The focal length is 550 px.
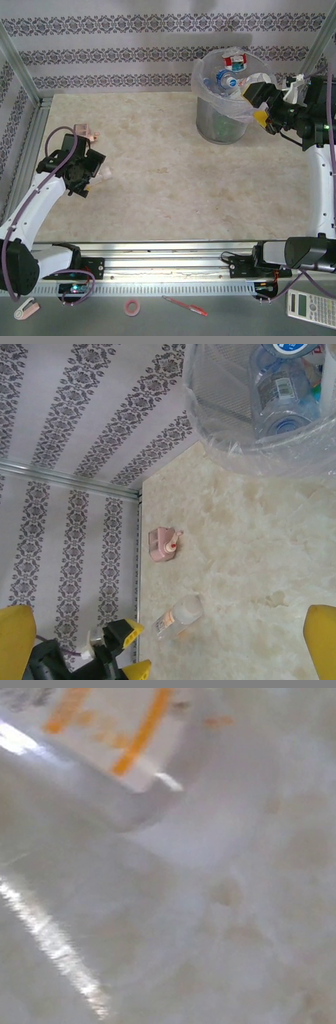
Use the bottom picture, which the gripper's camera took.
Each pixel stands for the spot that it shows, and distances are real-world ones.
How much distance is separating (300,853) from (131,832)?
123 mm

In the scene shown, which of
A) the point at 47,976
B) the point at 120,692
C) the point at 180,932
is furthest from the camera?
the point at 180,932

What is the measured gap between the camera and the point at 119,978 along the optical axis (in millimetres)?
244

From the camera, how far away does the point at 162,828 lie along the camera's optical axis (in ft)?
0.57

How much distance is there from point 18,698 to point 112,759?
3.0cm

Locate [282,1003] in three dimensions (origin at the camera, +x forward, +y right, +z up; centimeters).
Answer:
(29.9, 6.2, -8.0)

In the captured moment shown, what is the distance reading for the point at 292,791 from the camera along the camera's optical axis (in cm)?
26.0

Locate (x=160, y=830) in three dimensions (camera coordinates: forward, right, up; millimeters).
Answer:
(176, -2, 8)

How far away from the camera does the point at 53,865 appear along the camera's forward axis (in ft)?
0.70

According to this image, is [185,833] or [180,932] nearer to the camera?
[185,833]

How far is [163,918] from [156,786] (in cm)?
9.7

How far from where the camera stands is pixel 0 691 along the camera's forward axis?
0.13m

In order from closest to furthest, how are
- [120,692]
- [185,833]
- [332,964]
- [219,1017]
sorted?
[120,692], [185,833], [219,1017], [332,964]

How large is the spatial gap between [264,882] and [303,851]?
2.6cm

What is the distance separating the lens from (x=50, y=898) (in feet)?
0.71

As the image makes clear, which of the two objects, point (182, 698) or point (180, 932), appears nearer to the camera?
point (182, 698)

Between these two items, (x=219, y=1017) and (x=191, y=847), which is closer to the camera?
(x=191, y=847)

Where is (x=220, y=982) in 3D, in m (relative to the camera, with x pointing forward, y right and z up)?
(0.273, 0.026, -0.063)

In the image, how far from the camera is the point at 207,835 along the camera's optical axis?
0.597 ft

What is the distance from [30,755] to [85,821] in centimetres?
6.5

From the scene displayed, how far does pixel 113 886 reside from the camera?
9.04 inches

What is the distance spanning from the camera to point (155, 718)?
0.508 ft

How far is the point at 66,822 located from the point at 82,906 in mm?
36
